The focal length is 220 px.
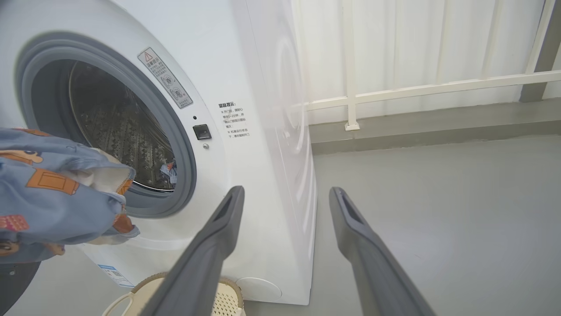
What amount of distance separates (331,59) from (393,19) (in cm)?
27.6

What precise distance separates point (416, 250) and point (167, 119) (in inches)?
25.14

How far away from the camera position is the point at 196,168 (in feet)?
1.123

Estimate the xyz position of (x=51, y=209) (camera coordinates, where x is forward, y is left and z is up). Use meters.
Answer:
(0.193, 0.215, -0.049)

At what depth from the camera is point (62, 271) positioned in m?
0.743

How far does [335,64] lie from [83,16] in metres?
0.885

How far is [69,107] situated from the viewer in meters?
0.404

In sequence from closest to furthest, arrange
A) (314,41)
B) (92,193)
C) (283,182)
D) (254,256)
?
(92,193)
(283,182)
(254,256)
(314,41)

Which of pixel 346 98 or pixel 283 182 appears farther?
pixel 346 98

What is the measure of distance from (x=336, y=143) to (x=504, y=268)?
2.198ft

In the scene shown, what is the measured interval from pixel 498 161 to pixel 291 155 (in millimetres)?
850

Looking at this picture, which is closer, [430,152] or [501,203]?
[501,203]

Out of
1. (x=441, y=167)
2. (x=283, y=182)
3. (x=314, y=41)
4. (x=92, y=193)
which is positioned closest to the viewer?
(x=92, y=193)

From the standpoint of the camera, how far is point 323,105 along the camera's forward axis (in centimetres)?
99.6

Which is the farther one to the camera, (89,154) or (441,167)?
(441,167)

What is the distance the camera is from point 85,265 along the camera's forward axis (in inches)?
29.27

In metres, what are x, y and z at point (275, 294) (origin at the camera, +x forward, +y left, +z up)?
(0.456, 0.005, -0.295)

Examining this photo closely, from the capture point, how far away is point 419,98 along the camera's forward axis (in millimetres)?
1003

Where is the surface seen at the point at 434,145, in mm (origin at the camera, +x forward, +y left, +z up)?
(903, -671, 52)

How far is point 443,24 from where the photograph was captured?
2.633 feet

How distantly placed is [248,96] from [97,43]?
0.693 feet

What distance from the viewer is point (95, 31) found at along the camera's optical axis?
253mm

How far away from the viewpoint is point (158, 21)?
222 millimetres
